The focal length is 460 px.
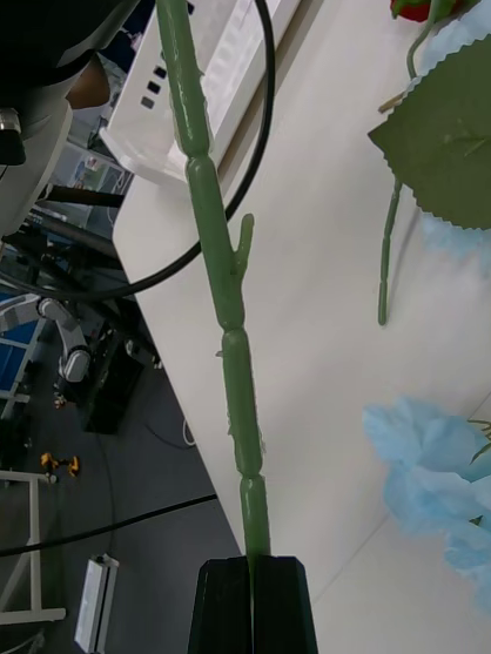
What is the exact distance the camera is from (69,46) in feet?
0.52

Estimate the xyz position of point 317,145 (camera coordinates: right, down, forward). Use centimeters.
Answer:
(7.2, -18.2, 46.7)

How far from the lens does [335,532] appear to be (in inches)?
12.46

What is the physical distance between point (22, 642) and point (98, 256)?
281.8cm

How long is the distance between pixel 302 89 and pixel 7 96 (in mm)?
416

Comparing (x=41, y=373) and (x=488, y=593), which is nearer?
(x=488, y=593)

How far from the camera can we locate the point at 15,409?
4.60 metres

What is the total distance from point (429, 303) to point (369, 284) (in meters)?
0.06

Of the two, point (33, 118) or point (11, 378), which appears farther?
point (11, 378)

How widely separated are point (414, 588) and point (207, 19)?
80.8 centimetres

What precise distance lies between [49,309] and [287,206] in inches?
84.12

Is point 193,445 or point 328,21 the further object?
point 193,445

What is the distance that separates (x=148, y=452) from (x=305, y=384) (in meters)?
1.96

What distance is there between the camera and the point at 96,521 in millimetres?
2447

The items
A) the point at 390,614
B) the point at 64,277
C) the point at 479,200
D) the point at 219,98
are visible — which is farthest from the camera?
the point at 64,277

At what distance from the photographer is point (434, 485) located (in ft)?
0.63

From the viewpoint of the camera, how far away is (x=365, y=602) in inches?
11.12

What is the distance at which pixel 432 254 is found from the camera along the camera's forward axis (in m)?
0.32

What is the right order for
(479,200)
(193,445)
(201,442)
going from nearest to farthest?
(479,200) < (201,442) < (193,445)

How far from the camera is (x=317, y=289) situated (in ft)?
1.33

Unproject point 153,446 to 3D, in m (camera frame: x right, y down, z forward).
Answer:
(-0.435, 0.566, 2.159)

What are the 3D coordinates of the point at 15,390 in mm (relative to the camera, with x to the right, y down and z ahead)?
(-2319, 641, 4609)

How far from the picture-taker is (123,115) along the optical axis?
2.488ft
